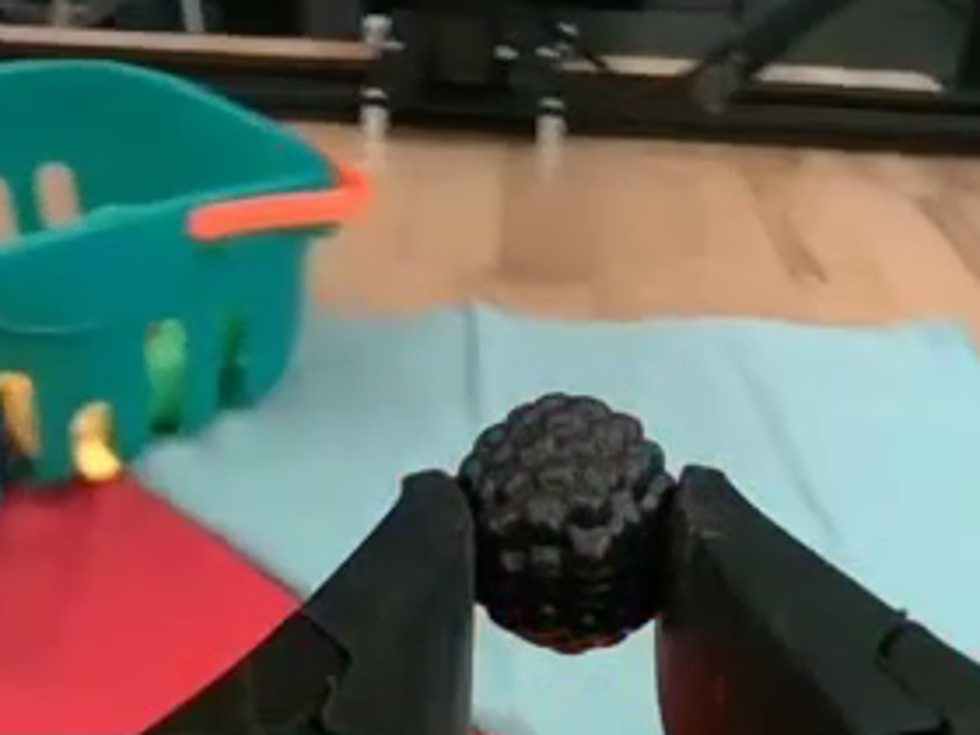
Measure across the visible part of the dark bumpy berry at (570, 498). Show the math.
Real span ≈ 2.4 cm
Edges: (554, 393), (593, 649)
Span in pixels = √((593 − 554)² + (649 − 393)²) = 259 px
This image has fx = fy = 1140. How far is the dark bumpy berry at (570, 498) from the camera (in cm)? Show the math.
Distance from the camera = focal length × real span / span in pixels = 1140 × 2.4 / 259 = 10.6 cm
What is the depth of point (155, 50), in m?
0.754
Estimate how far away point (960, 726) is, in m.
0.061
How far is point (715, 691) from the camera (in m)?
0.084
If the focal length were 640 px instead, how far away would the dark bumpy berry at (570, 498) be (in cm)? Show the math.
Distance from the camera = focal length × real span / span in pixels = 640 × 2.4 / 259 = 5.9 cm
